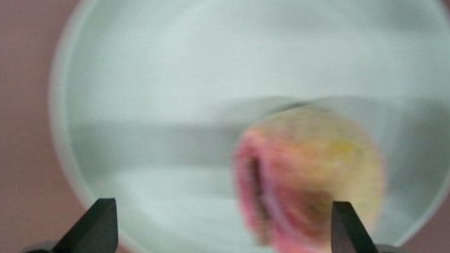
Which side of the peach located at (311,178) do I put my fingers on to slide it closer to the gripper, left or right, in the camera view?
right

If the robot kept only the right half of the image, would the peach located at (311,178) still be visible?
yes

